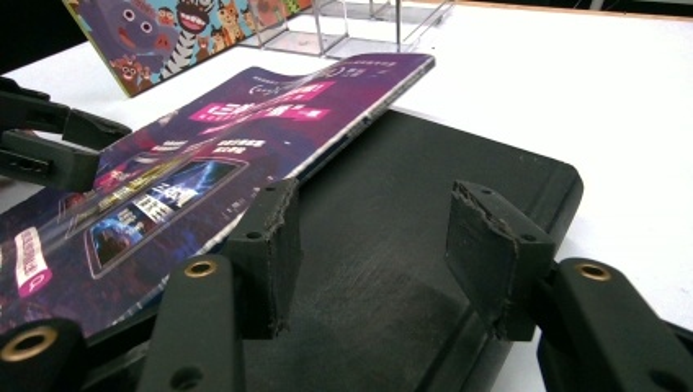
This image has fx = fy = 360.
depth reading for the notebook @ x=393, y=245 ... 13.2cm
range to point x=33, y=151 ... 17.8cm
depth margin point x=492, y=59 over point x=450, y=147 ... 13.5cm
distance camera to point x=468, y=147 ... 16.6cm
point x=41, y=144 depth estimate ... 17.8cm
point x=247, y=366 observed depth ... 10.8cm
